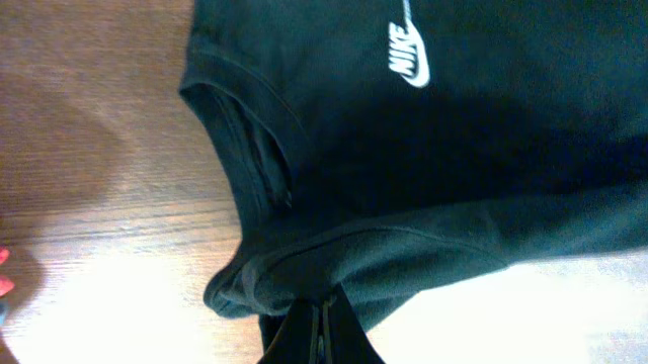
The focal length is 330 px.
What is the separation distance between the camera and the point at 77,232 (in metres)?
0.21

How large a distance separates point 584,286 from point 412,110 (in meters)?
0.20

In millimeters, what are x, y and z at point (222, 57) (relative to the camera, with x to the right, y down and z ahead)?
(-60, -74, 192)

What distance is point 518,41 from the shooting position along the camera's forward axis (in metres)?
0.21

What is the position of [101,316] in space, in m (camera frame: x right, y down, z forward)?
(-0.159, 0.095, 0.231)

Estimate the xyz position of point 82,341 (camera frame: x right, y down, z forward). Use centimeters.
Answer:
(-17.5, 11.4, 23.5)

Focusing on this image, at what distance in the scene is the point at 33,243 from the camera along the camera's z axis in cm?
21.4

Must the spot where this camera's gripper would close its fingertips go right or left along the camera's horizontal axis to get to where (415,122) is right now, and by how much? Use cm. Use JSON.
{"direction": "right", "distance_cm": 6.0}

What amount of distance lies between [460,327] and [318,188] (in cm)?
16.2

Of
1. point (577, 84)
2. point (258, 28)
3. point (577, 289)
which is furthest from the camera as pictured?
point (577, 289)

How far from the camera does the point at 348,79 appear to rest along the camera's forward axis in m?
0.20

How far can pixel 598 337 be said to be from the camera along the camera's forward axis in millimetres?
271

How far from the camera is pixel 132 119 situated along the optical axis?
0.20 m

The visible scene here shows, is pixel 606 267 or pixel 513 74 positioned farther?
pixel 606 267

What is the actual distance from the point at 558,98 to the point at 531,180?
0.186 ft

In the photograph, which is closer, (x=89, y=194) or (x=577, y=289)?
(x=89, y=194)

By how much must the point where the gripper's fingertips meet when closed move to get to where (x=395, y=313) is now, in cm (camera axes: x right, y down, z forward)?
(5.5, 6.6, 15.5)

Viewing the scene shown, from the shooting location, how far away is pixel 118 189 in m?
0.21

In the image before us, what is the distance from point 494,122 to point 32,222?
1.016 feet

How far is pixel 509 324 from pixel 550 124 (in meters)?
0.16

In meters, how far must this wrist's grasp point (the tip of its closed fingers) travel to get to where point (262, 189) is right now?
0.13

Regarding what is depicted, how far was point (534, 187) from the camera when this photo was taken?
0.750ft

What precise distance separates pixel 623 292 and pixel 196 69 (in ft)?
1.17

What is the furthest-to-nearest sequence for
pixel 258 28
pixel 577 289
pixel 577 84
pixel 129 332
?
pixel 577 289
pixel 129 332
pixel 577 84
pixel 258 28

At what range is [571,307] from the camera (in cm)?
26.2

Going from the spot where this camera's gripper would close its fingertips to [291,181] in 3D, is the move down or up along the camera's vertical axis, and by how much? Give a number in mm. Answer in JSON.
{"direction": "up", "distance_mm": 35}

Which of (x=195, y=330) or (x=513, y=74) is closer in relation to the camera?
(x=513, y=74)
